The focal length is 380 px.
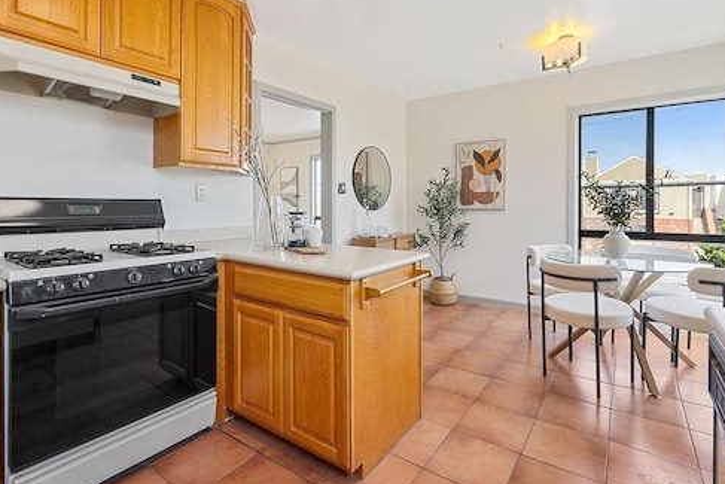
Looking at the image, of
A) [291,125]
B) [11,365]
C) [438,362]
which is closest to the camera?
[11,365]

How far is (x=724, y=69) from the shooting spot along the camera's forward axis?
299cm

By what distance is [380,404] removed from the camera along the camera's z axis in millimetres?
1813

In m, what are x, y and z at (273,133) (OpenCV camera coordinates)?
(-1.54, -1.91, 6.59)

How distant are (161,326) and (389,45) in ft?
8.89

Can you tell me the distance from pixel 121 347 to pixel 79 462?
438mm

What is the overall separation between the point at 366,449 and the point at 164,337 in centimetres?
106

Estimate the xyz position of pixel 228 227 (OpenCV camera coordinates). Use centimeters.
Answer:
(-98, -12, 286)

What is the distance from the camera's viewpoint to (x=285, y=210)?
2.39m

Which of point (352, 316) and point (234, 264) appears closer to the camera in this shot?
point (352, 316)

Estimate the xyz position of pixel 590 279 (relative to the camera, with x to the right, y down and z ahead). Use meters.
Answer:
(1.35, 0.21, 2.22)

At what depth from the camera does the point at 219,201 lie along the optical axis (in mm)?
2797

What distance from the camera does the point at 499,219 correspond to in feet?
14.1

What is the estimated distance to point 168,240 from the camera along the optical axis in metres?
2.48

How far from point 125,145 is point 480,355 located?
2.82m

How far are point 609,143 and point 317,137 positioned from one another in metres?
4.57

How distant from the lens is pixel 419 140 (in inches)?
188

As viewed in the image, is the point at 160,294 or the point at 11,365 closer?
the point at 11,365

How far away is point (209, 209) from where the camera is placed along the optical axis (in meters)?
2.74

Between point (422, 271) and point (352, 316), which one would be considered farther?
point (422, 271)

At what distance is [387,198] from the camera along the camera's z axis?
461cm

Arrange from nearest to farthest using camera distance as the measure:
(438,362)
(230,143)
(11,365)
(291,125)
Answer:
(11,365) < (230,143) < (438,362) < (291,125)

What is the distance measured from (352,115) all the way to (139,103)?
226cm
